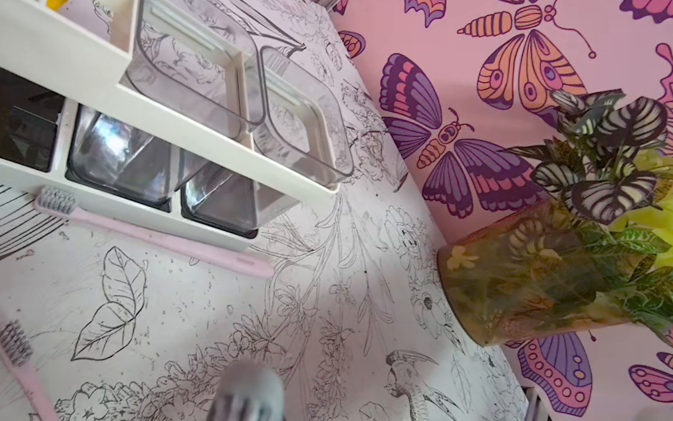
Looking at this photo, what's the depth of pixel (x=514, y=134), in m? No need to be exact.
approx. 0.66 meters
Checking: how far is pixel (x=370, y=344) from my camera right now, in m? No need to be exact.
approx. 0.39 meters
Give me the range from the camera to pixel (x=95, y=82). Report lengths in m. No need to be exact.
approx. 0.14 meters
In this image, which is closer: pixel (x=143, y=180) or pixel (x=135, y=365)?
pixel (x=135, y=365)
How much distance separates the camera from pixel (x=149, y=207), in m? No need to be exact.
approx. 0.23 meters
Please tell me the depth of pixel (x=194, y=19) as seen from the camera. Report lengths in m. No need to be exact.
approx. 0.20 meters
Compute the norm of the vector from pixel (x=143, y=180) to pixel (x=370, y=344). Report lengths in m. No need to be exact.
approx. 0.27 meters
